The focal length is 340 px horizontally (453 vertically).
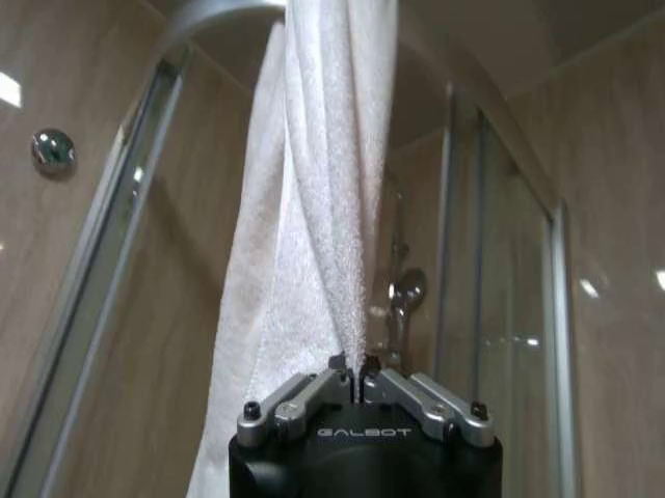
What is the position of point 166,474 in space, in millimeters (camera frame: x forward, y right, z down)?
(826, -421, 409)

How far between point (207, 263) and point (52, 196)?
35.5cm

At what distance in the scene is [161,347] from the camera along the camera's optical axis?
0.860 meters

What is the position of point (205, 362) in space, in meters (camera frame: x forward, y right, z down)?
(0.906, -0.356, 0.220)

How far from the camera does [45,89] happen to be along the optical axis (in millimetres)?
776

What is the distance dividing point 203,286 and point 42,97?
483 millimetres

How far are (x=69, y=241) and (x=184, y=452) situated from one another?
1.538 ft

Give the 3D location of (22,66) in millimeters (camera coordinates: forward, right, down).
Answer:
(752, -703, -311)

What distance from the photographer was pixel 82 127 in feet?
2.663

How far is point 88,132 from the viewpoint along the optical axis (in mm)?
817

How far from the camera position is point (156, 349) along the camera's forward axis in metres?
0.852

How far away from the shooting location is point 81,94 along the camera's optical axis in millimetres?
824

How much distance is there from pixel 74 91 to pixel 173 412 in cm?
63.8

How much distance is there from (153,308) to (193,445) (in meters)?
0.287

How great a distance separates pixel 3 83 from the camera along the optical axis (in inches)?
28.94

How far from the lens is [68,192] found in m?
0.782

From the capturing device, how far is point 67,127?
79.5cm
